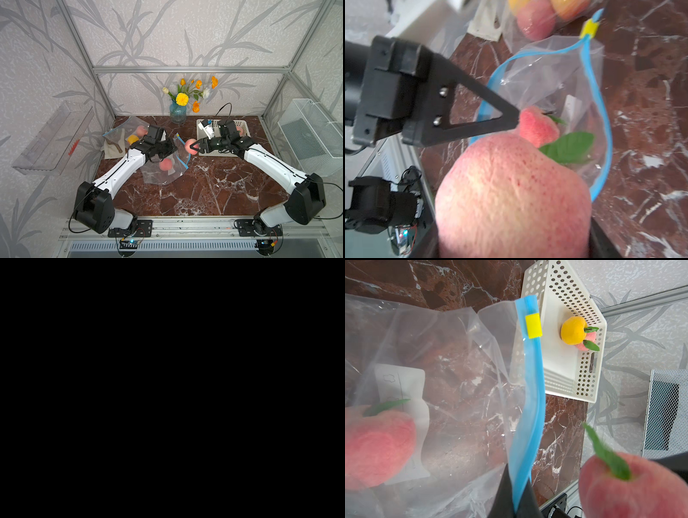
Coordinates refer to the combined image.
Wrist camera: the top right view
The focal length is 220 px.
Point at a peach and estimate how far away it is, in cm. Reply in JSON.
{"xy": [510, 207], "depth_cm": 7.5}
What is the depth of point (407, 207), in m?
0.455
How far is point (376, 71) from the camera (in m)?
0.134
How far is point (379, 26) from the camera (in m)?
0.570
